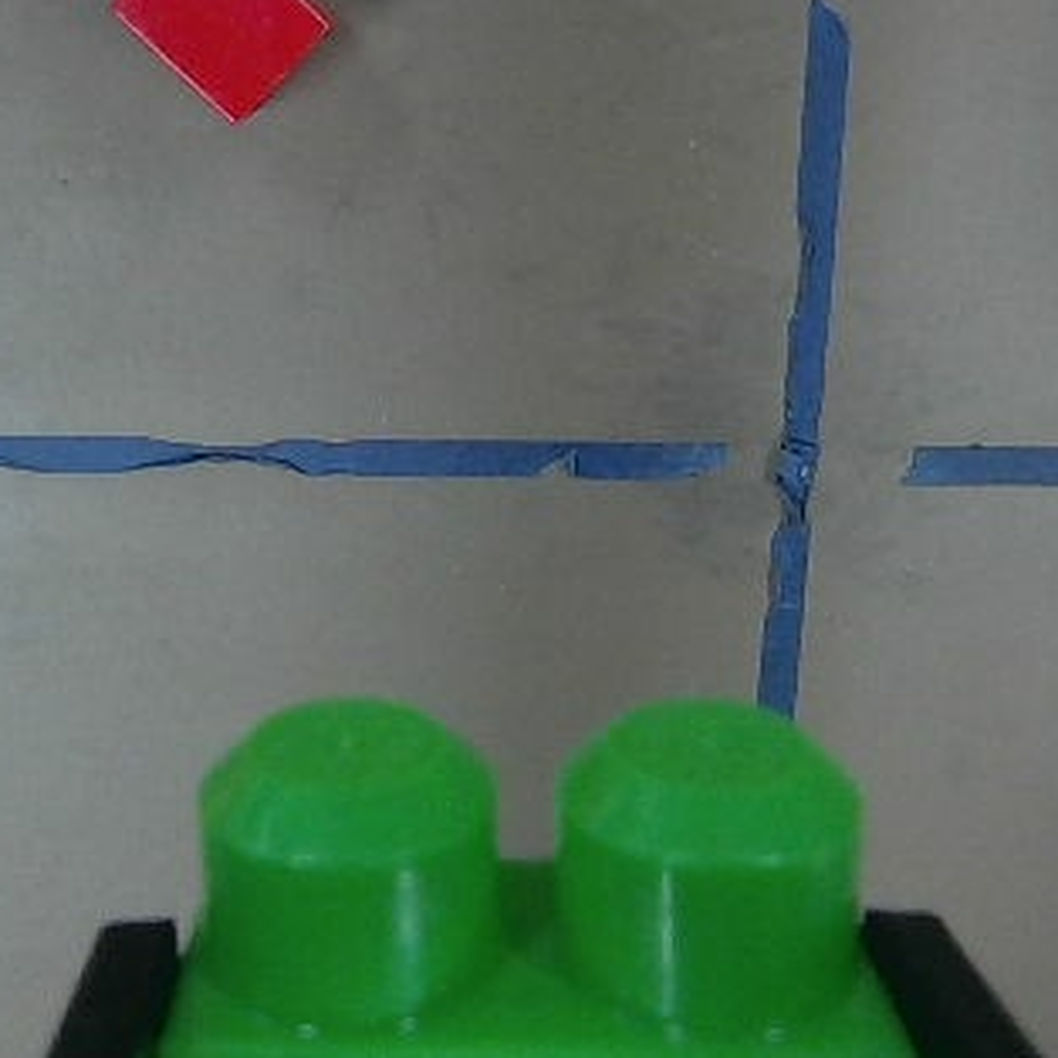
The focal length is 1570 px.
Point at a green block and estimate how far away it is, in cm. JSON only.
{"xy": [630, 1032], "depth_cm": 12.7}
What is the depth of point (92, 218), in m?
0.38
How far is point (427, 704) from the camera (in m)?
0.42
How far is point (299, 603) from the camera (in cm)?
41.0
